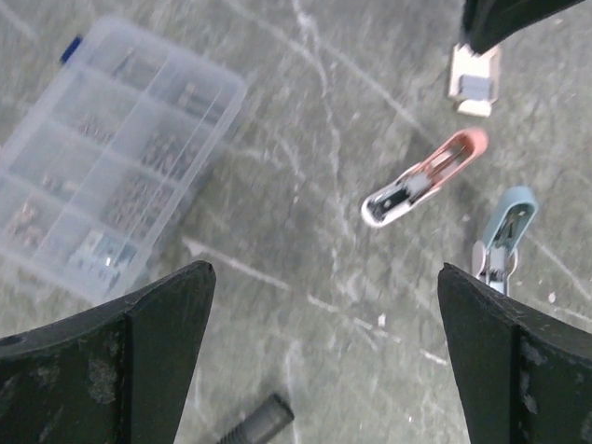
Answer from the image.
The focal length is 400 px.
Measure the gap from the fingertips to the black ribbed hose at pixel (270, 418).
0.183 meters
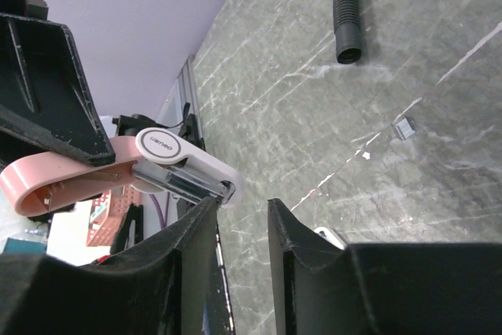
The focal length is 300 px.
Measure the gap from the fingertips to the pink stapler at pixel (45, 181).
0.083 meters
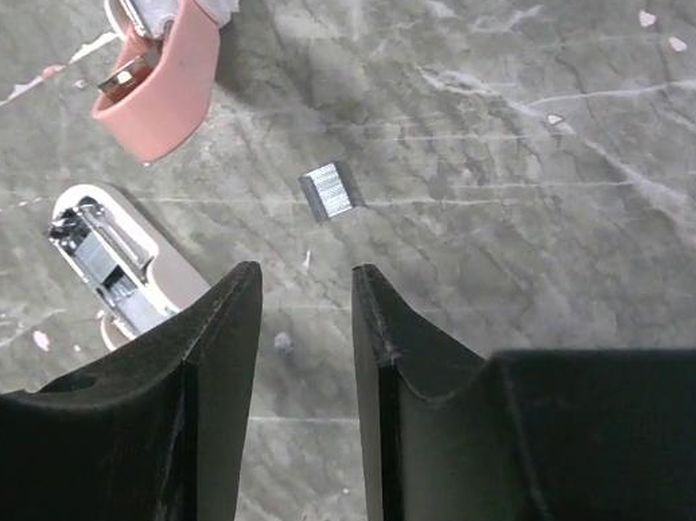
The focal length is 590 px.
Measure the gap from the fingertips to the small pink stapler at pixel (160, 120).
0.053 meters
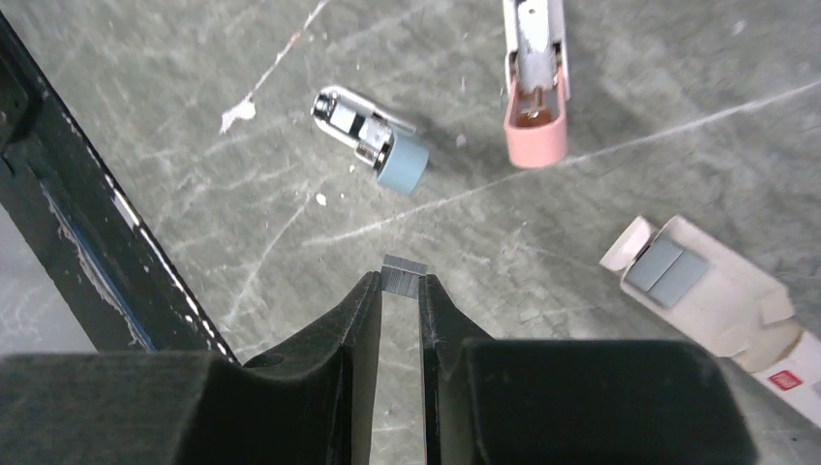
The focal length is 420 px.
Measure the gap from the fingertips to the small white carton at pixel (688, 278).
0.139 meters
